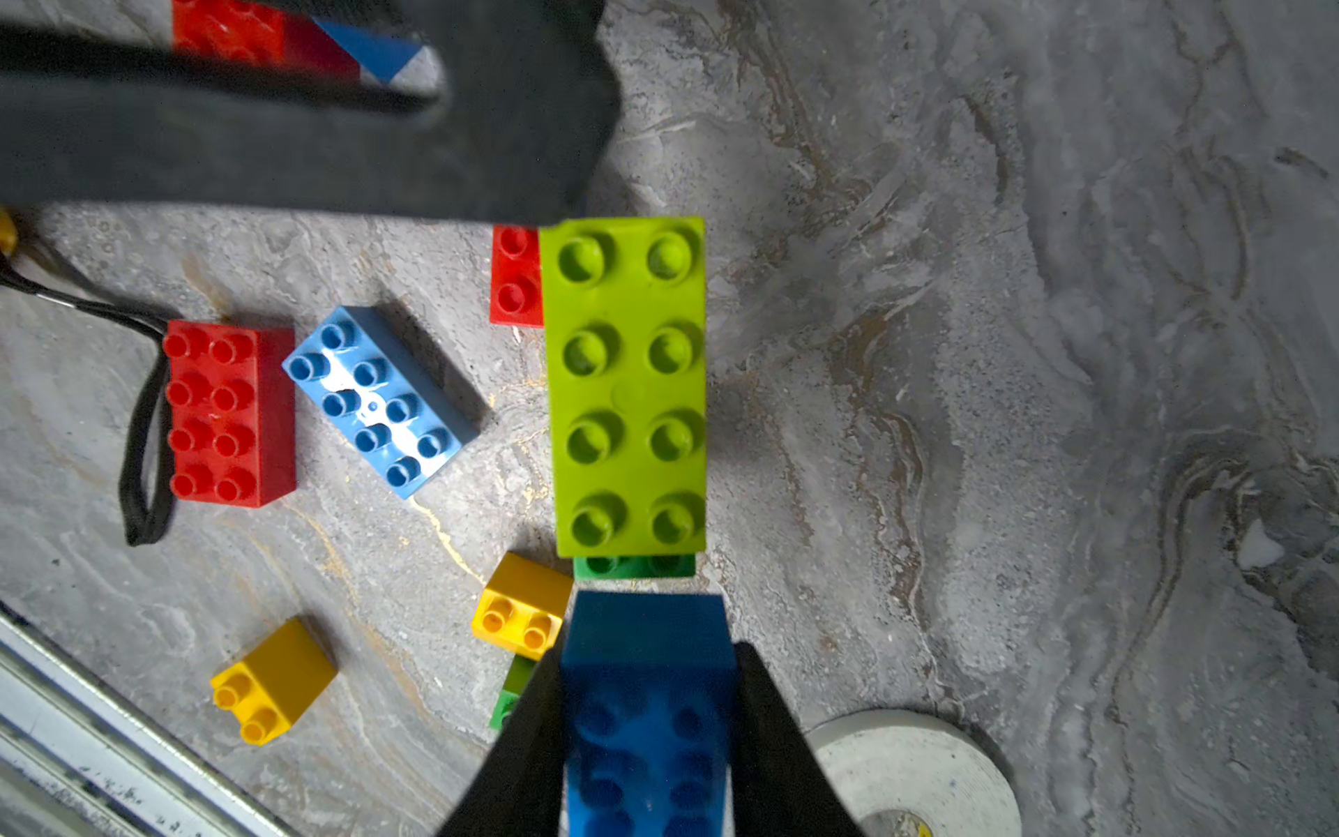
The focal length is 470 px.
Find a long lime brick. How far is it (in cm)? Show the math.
Pixel: (625, 385)
Edges: (549, 400), (706, 394)
Apparent size = √((706 - 549)² + (400 - 394)²) = 157 px
True size ≈ 3.2 cm
Distance from the camera = focal length × true size / apparent size = 470 × 3.2 / 157 = 9.6 cm
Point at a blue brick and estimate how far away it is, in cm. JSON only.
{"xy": [646, 674], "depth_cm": 8.2}
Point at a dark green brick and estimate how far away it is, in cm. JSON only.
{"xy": [632, 566], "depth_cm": 11.0}
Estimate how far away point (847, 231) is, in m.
0.182
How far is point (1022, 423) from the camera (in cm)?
19.4
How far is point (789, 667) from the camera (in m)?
0.212
